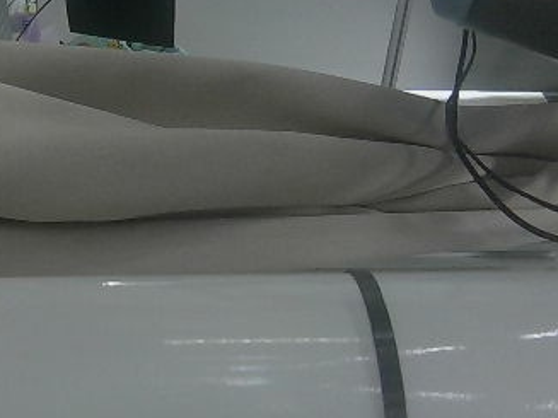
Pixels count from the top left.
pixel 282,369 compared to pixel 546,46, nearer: pixel 282,369
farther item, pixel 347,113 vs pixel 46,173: pixel 347,113
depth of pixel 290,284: 31.2 cm
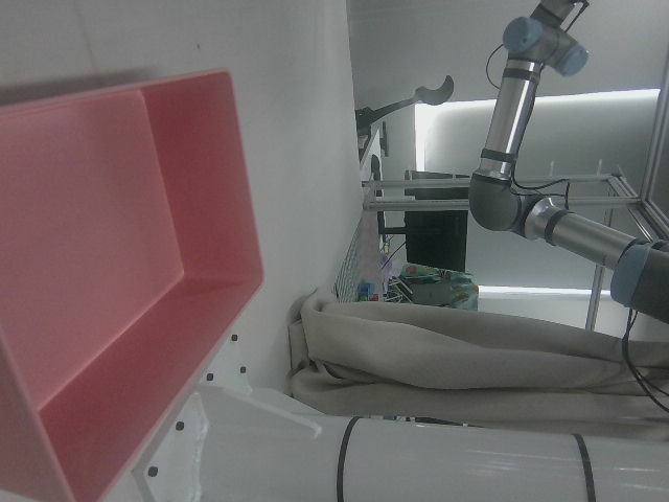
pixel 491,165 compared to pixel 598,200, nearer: pixel 491,165
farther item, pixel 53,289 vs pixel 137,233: pixel 137,233
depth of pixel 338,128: 139.0 cm
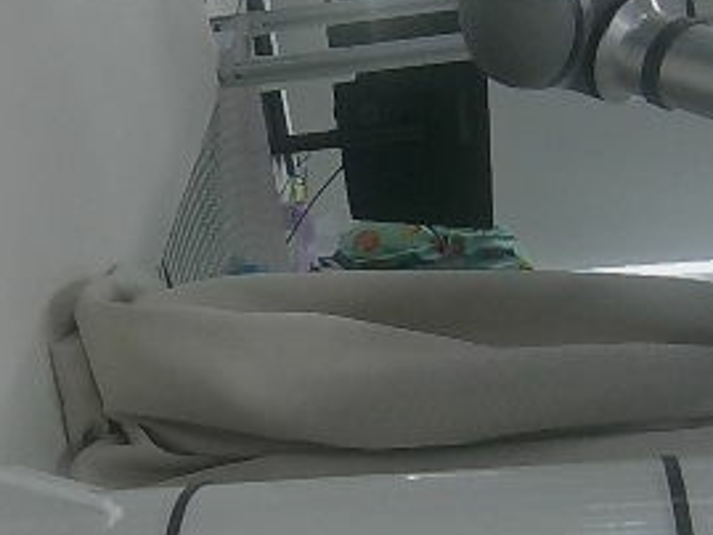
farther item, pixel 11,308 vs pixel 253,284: pixel 253,284
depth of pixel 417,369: 101.0 cm
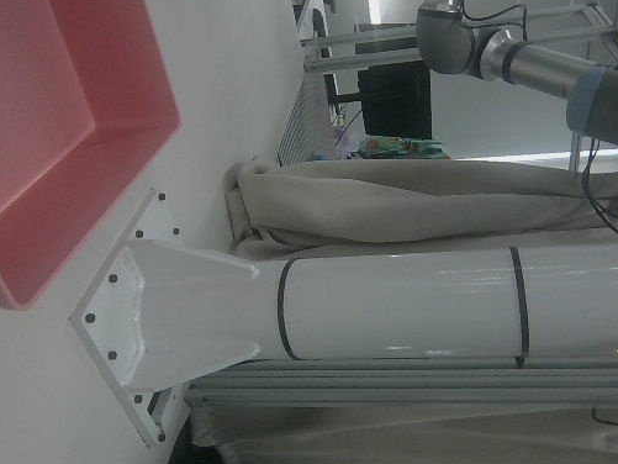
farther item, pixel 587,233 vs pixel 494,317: pixel 587,233
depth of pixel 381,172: 107.4 cm
